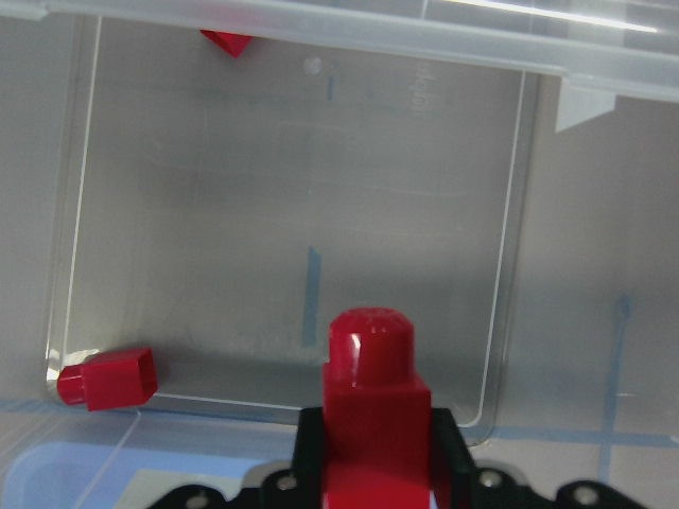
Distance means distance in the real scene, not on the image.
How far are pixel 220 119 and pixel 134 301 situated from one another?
0.14m

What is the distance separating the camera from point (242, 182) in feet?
1.16

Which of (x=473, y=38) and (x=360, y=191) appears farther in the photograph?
(x=360, y=191)

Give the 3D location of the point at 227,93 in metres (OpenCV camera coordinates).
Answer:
(-0.083, -0.114, 0.349)

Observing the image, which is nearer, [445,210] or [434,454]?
[434,454]

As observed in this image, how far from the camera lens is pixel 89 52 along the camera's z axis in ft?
1.12

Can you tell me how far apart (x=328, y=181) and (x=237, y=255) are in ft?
0.28

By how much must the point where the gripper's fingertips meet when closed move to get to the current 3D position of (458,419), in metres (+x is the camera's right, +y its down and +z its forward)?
(0.075, 0.067, 0.211)

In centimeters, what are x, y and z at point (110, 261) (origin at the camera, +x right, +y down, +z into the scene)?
(-16.7, 0.5, 35.0)

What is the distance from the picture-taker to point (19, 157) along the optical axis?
343mm

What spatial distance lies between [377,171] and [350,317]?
0.21 metres

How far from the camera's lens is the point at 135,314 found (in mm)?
353

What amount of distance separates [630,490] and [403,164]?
1.019 ft

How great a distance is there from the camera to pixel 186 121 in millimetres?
348

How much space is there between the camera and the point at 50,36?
34.0 cm

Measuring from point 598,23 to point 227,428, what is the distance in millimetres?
324

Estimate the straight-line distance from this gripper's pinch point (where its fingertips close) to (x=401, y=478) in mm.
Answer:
17

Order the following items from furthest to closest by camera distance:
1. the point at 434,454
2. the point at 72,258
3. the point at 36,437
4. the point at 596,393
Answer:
1. the point at 596,393
2. the point at 72,258
3. the point at 36,437
4. the point at 434,454

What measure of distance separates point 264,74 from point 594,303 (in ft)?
0.98

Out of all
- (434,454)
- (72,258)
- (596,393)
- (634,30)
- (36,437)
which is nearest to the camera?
(434,454)

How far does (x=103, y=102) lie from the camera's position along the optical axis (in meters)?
0.34

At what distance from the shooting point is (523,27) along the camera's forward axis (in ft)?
0.72

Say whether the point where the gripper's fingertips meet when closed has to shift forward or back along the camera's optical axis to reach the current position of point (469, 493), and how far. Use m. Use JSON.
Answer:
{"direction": "back", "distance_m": 0.050}

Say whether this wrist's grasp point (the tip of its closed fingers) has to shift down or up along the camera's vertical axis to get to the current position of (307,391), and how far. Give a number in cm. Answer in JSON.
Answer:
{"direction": "down", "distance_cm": 4.3}

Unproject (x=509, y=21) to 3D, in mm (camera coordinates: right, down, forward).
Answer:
(74, -103, 218)

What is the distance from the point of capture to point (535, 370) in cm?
37.5
